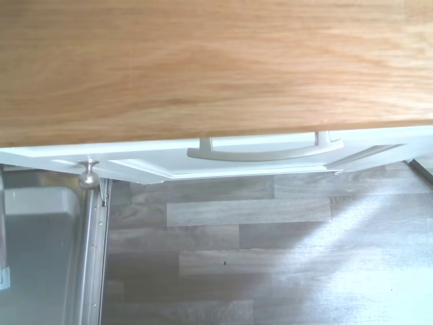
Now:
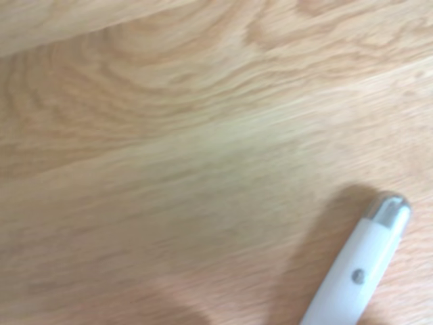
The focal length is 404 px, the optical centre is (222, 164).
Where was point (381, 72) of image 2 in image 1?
out of view
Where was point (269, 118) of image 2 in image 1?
out of view
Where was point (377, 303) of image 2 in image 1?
out of view
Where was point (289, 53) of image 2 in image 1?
out of view
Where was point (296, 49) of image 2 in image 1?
out of view
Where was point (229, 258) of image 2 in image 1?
out of view
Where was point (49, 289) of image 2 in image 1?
out of view
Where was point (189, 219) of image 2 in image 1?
out of view
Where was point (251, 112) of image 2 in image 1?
out of view
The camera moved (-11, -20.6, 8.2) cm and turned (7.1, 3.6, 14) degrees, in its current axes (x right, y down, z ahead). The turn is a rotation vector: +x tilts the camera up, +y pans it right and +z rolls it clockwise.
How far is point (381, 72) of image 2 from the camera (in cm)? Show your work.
Same point in image 1: out of view, so can't triangulate
Depth by eye ≈ 17.2 cm
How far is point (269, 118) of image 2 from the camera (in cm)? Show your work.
Same point in image 1: out of view, so can't triangulate
Depth by eye ≈ 17.0 cm
